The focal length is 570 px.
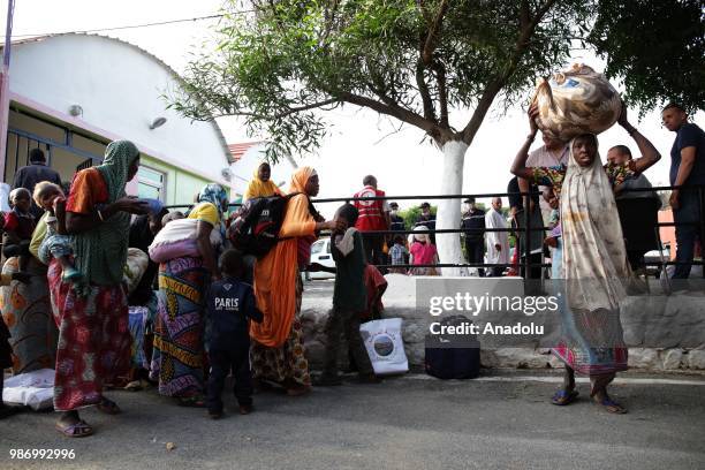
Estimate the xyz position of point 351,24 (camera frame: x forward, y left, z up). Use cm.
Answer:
(772, 1, 285)

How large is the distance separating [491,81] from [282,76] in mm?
3326

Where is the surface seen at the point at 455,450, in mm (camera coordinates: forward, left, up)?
(3160, -572, -1198)

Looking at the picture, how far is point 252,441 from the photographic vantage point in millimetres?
3383

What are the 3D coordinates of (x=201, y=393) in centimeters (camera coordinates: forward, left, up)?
(429, 114, -119)

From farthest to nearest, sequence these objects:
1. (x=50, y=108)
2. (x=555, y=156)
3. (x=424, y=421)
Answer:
(x=50, y=108) → (x=555, y=156) → (x=424, y=421)

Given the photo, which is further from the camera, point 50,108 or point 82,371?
point 50,108

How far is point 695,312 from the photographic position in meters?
4.78

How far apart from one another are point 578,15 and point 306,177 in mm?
6020

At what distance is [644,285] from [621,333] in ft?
4.57

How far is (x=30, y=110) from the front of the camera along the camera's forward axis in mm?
11188

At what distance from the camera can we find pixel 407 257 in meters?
12.9

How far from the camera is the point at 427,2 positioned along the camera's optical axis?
25.1 feet

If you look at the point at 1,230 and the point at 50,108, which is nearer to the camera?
the point at 1,230

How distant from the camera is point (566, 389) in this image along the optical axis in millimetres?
4047

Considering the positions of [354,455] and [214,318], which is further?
[214,318]

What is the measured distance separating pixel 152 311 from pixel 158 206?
0.97m

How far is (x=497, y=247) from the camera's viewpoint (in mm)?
9891

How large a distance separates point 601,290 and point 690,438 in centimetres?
100

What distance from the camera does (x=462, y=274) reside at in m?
7.80

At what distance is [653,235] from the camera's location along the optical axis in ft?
15.9

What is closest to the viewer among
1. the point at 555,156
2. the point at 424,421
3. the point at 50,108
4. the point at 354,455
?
the point at 354,455

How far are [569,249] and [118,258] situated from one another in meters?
3.10
